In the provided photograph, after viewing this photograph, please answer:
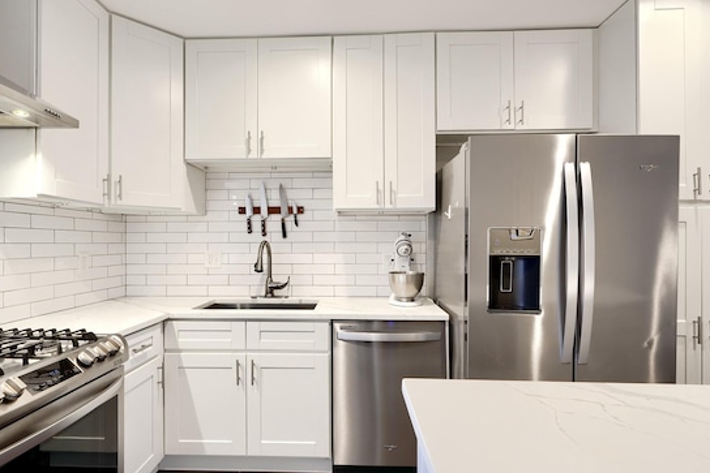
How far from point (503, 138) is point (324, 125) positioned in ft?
3.47

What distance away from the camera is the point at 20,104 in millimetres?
1329

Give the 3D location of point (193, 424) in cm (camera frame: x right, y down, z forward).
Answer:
(-90, 105, 219)

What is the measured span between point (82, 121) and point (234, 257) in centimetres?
124

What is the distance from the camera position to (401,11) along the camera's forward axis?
7.41ft

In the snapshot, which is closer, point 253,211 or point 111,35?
point 111,35

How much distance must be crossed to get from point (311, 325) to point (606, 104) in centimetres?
211

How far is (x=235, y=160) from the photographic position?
2.50 metres

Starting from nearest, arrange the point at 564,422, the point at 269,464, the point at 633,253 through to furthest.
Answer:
1. the point at 564,422
2. the point at 633,253
3. the point at 269,464

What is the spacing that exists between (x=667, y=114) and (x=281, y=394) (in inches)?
98.7

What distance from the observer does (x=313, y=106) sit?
8.09 feet

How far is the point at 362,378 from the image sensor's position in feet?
7.23

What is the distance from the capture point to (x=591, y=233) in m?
1.84

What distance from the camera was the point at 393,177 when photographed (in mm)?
2472

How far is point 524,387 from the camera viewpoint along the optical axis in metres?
1.04

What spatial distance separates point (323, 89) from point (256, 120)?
1.48ft

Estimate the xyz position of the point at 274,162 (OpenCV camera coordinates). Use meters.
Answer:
(-0.52, -0.48, 2.57)

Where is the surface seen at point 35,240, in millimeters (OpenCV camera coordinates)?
(-1629, 20, 1980)

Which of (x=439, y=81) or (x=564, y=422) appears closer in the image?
(x=564, y=422)

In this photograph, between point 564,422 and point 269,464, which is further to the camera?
point 269,464

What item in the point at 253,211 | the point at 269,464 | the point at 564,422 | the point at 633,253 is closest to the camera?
the point at 564,422

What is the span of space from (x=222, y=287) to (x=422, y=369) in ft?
4.85

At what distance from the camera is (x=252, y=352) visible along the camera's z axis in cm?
222
